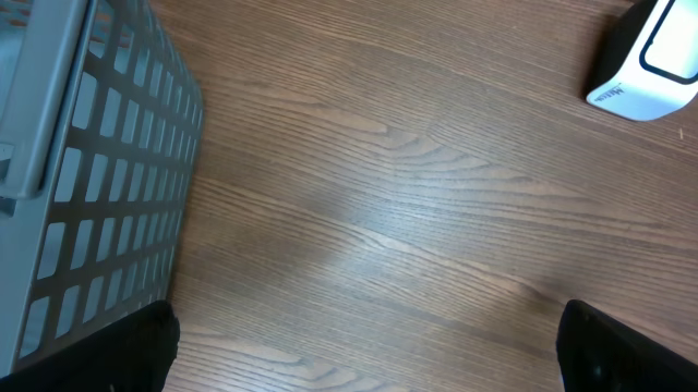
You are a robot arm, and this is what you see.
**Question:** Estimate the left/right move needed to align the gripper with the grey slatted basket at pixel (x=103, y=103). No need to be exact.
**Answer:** It's 12cm to the left.

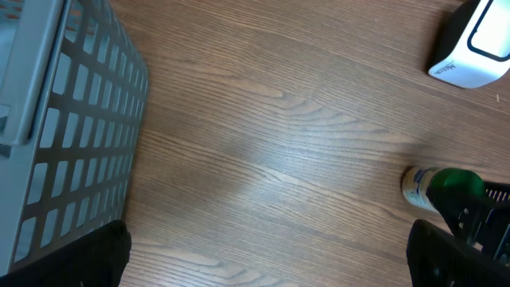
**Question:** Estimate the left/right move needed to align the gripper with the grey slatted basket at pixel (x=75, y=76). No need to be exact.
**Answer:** It's 12cm to the left.

